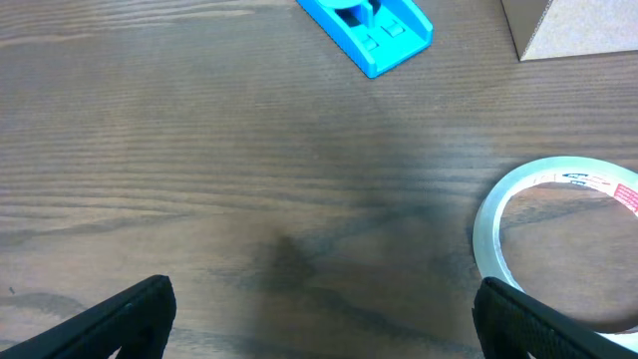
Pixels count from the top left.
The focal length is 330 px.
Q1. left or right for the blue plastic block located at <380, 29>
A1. right

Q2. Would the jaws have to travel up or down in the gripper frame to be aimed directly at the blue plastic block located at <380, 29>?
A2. up

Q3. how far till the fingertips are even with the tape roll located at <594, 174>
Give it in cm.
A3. 7.6 centimeters

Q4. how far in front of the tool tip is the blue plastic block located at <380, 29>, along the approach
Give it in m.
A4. 0.181 meters

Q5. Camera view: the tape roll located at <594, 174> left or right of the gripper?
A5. right

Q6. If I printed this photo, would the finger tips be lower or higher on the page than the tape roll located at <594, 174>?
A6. lower

